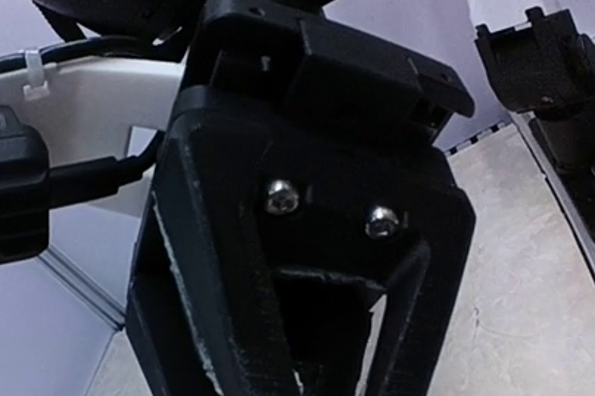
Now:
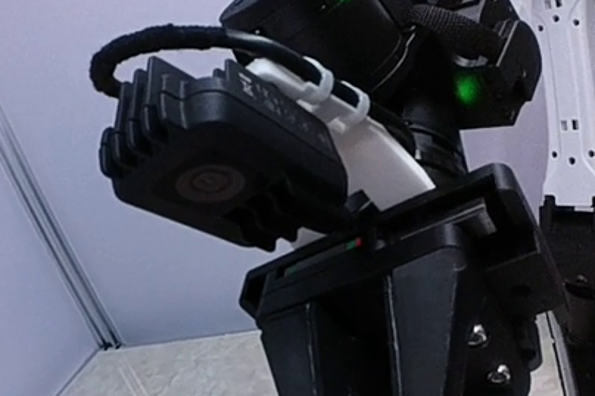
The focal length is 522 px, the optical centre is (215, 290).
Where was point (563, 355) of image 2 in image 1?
[559, 187]
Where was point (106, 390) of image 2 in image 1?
[129, 371]
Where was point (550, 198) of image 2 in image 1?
[481, 27]
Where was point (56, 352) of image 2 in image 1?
[74, 350]
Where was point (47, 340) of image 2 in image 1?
[61, 342]
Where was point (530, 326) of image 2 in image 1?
[430, 147]
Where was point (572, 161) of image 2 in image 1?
out of view
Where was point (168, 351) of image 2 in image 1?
hidden
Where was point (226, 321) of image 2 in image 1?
hidden
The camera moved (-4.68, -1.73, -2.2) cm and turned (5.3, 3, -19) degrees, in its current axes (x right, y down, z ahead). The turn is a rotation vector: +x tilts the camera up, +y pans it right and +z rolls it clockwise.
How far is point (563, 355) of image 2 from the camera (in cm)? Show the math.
In image 1: (559, 187)
Lens distortion: too large to triangulate
Estimated depth ≈ 42.3 cm
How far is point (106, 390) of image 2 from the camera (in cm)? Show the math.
In image 1: (129, 371)
Lens distortion: small
With the camera's turn undone = (129, 371) rotated by (-5.3, -3, 19) degrees = (69, 383)
Parallax in x = 69 - 106 = -37 px
Pixels from centre = 69 - 215 = -146 px
Depth = (focal length × move right - pixels from centre × move ahead) / parallax = (522 × (-4.68) - (-146) × (-2.2)) / (-37) = (-2442.96 - 321.2) / (-37) = -2764.16 / (-37) = 74.7 cm
